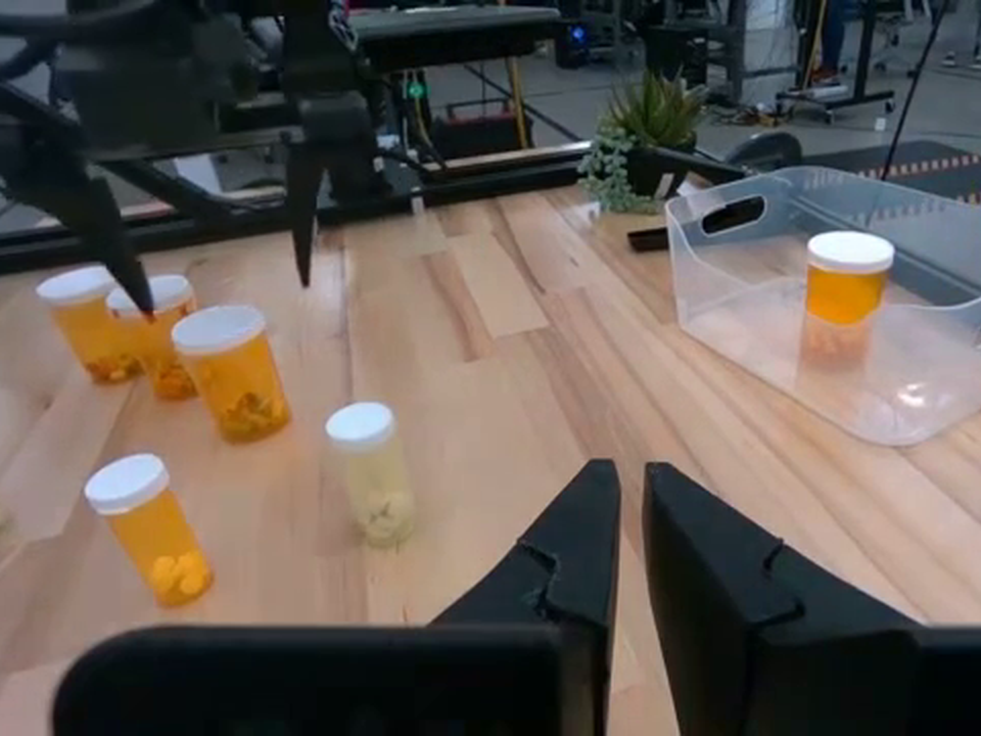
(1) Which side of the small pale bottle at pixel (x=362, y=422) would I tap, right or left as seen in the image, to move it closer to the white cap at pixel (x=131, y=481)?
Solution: right
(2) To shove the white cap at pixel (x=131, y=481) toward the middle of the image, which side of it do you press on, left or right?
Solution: left
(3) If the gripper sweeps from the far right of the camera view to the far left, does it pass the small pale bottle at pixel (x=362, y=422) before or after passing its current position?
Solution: after
